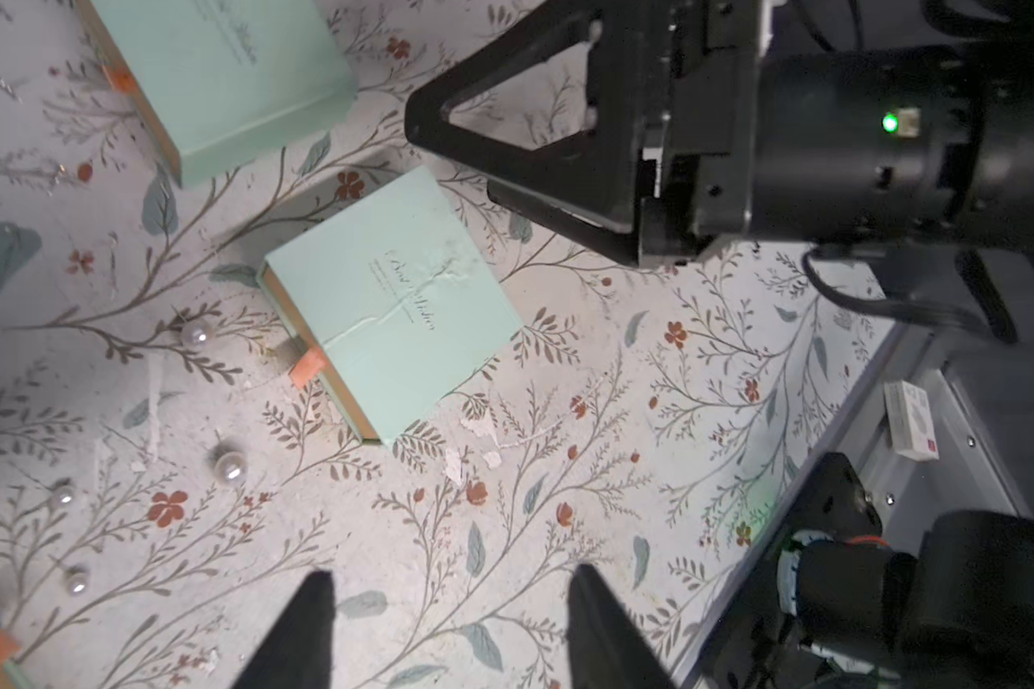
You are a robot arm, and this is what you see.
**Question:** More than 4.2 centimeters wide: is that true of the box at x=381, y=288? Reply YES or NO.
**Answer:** YES

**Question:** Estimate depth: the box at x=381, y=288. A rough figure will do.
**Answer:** approx. 24 centimeters

